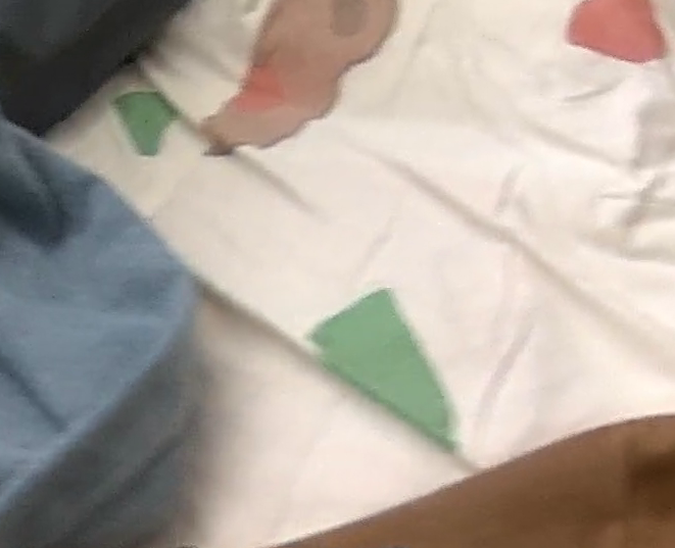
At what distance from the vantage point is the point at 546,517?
226 mm

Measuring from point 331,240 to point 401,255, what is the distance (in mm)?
30

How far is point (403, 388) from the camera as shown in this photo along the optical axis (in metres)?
0.266

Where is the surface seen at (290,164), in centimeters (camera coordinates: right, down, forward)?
(-2.1, -5.1, 34.8)

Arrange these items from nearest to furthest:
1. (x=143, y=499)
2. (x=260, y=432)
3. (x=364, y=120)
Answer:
(x=143, y=499)
(x=260, y=432)
(x=364, y=120)

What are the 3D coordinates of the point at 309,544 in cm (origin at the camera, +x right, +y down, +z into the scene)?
(-0.8, 8.4, 22.7)

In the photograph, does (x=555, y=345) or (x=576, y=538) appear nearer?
(x=576, y=538)

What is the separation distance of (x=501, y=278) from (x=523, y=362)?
0.133 feet

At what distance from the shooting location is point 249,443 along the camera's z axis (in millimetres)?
256

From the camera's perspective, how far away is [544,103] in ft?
1.188

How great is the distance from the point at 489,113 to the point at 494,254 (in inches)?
3.52

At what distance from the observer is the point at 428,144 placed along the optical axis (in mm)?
356

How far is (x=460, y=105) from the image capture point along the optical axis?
1.210 feet

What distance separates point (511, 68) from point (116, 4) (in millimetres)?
206

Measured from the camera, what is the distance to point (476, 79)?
0.372m

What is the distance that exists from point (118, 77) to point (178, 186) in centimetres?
10.3

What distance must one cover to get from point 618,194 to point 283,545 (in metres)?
0.218

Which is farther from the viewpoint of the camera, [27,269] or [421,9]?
[421,9]

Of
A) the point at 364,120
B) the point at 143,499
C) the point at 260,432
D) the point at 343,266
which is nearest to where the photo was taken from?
the point at 143,499

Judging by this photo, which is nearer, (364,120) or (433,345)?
(433,345)

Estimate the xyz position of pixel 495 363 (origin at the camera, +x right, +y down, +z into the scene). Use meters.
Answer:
(0.059, 0.032, 0.276)

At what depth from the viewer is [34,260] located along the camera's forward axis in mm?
276

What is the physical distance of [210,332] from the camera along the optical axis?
0.287 metres
